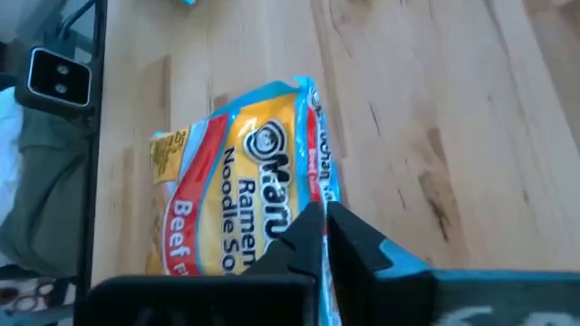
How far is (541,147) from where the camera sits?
11.6cm

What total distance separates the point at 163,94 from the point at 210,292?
23.2 centimetres

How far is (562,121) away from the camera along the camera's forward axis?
0.374 ft

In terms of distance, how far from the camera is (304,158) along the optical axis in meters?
0.13

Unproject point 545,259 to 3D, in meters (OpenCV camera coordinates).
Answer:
(0.094, 0.036, 0.109)

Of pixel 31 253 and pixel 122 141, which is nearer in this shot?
pixel 122 141

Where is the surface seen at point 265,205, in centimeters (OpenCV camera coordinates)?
(-1.3, 1.8, 12.7)

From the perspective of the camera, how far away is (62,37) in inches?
10.58

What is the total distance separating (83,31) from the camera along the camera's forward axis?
11.31 inches

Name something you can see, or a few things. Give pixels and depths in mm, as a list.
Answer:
- yellow beef packet (246, 194): 131 mm

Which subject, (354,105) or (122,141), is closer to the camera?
(354,105)

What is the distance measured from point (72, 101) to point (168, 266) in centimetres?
20.8

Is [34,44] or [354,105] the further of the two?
[34,44]

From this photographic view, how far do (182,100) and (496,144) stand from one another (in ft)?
0.66

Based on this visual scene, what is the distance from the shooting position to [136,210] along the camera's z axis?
8.92 inches

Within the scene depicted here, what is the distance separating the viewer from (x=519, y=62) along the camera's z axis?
124 millimetres

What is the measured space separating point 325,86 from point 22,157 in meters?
0.53

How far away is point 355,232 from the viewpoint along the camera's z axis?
0.260 feet
